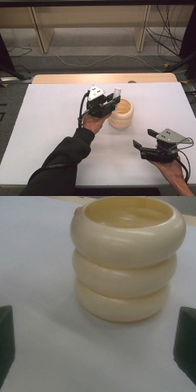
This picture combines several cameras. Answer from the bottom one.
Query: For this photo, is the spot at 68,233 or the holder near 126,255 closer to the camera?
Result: The holder near 126,255 is closer.
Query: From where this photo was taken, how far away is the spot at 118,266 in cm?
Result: The camera is 19.8 centimeters from the spot at 118,266.
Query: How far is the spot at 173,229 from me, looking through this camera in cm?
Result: 19.8 centimeters.
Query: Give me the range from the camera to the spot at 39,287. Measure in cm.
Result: Its depth is about 29.2 centimeters.
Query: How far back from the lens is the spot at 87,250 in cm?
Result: Approximately 20.1 centimeters.
